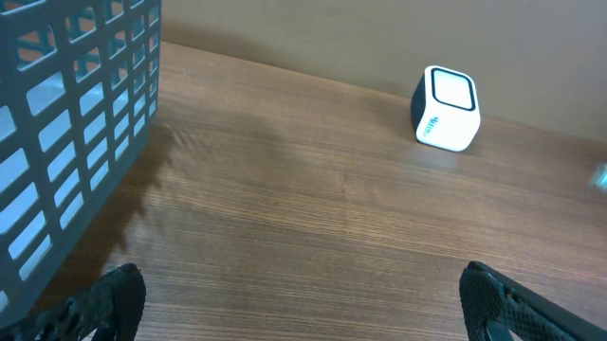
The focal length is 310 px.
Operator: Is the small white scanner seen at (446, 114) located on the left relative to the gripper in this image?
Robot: Nope
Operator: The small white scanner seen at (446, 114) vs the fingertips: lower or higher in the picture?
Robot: Higher
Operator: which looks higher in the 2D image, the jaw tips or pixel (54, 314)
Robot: The jaw tips
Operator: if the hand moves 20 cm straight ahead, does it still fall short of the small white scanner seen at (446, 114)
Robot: Yep
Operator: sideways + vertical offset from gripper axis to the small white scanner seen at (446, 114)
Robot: Right 21.0 cm, down 5.2 cm
